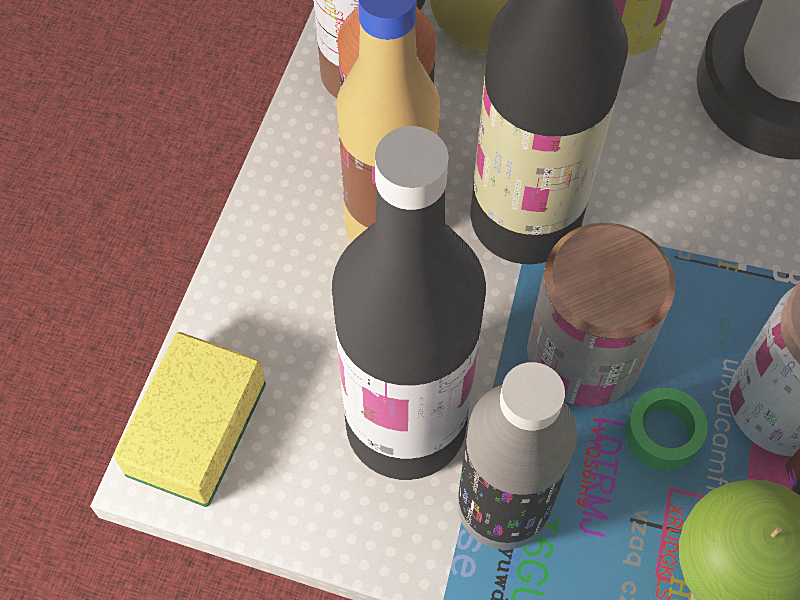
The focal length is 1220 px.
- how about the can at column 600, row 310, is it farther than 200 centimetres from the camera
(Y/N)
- N.
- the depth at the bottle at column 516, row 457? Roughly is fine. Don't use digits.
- Sixty centimetres.
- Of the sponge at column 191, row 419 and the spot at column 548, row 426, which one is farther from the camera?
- The sponge at column 191, row 419.
